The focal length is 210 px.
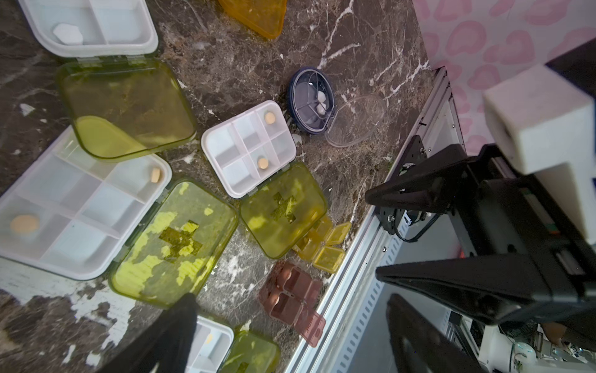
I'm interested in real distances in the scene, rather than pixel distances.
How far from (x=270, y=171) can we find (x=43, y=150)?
16.7 centimetres

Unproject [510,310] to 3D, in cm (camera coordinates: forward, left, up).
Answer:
(11.8, -12.5, -6.6)

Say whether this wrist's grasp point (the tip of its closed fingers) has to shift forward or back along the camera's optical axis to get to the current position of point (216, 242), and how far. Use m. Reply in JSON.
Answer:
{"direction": "forward", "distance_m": 0.114}

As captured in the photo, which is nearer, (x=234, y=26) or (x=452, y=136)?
(x=234, y=26)

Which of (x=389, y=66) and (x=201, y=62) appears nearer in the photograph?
(x=201, y=62)

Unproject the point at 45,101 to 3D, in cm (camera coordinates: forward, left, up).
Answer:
(13.9, 16.4, 5.3)

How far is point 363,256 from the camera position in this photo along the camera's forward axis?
356mm

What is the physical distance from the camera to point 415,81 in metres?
0.44

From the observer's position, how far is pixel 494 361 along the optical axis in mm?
717

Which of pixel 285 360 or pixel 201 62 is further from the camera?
pixel 285 360

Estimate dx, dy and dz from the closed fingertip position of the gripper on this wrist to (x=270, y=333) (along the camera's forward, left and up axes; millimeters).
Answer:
(158, 25, -117)

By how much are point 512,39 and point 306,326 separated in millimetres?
648

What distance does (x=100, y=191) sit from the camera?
0.471ft

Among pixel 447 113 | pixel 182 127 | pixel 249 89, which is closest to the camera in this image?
pixel 182 127

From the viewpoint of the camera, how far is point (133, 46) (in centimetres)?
15.2

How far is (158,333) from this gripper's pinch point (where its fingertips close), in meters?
0.05

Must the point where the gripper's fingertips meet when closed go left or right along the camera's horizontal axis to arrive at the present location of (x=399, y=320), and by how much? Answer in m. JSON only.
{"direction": "right", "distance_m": 0.045}

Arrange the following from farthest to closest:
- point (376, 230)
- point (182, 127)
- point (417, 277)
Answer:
point (376, 230) → point (182, 127) → point (417, 277)

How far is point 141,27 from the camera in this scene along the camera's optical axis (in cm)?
15.6

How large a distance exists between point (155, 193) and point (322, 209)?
7.30 inches

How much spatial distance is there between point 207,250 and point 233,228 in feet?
0.10

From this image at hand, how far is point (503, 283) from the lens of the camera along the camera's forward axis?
0.360 ft

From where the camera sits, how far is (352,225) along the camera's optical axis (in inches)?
13.28

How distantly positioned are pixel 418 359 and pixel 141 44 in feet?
0.78

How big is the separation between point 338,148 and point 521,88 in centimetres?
22.0

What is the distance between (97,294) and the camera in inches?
6.25

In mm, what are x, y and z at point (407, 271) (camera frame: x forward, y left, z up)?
(138, -77, -53)
